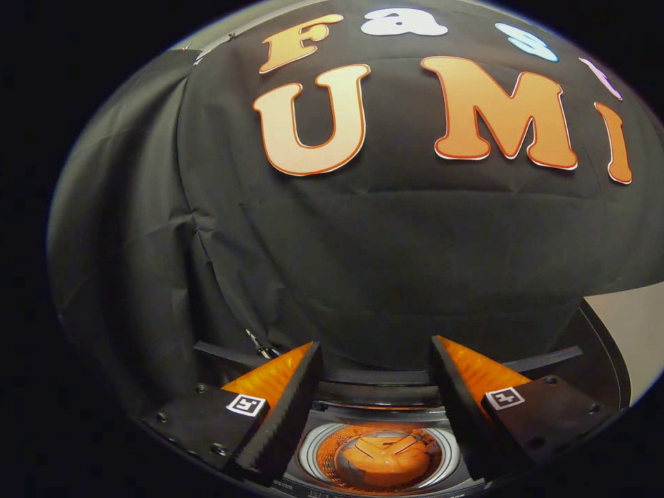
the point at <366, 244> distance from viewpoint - 52cm.
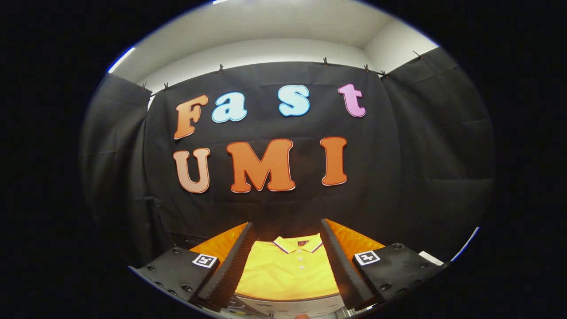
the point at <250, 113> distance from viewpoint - 80cm.
